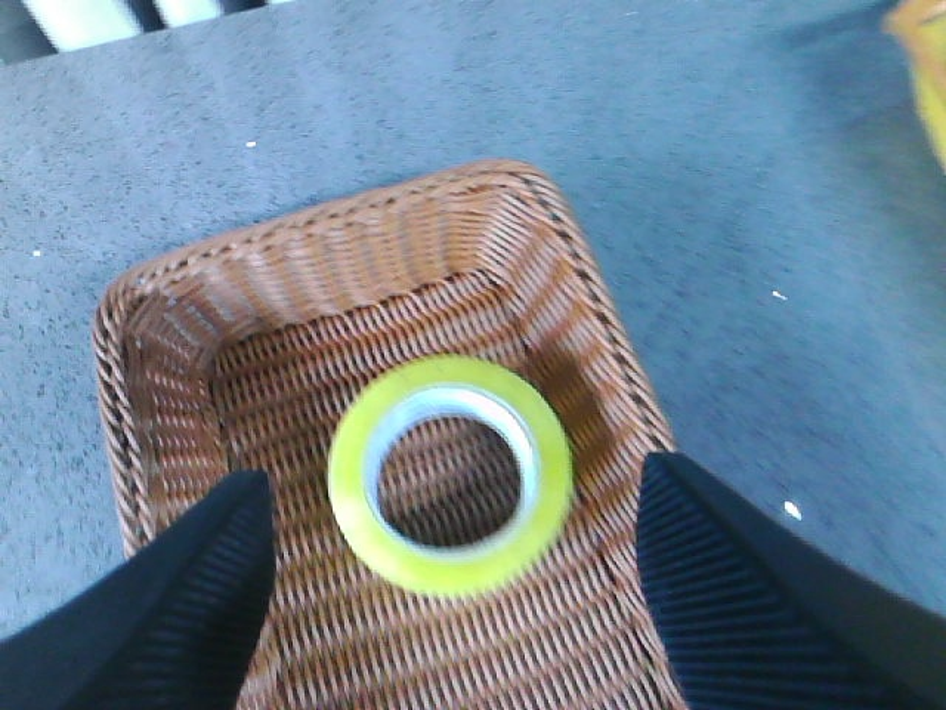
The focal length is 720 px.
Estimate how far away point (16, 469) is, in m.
0.40
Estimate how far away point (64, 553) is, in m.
0.38
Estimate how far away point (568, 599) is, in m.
0.37
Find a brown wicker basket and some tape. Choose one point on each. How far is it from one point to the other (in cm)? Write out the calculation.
Brown wicker basket: at (238, 343), depth ≈ 41.3 cm
Tape: at (441, 385), depth ≈ 35.8 cm
Difference in the image plane ≈ 11.9 cm
Depth difference = 41.3 - 35.8 = 5.5 cm
Distance = √(difference in the image plane² + depth difference²) = √(11.9² + 5.5²) = 13.1 cm
